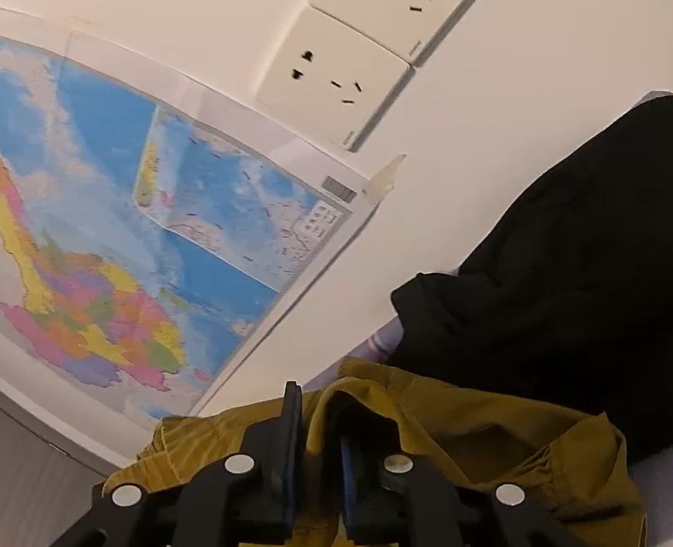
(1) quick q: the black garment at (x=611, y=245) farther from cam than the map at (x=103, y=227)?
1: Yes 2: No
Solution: 2: No
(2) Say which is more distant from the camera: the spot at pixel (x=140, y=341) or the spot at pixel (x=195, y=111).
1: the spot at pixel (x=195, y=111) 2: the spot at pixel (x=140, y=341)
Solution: 2: the spot at pixel (x=140, y=341)
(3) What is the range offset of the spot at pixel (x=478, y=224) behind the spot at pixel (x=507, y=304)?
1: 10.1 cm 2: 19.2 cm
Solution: 1: 10.1 cm
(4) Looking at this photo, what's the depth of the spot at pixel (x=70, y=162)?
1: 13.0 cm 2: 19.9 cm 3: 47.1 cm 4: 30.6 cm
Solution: 4: 30.6 cm
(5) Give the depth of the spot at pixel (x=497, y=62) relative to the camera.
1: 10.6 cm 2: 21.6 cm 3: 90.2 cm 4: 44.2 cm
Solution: 2: 21.6 cm
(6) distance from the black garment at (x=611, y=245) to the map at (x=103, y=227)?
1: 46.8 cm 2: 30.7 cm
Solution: 1: 46.8 cm
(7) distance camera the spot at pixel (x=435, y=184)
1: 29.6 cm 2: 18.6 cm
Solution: 1: 29.6 cm
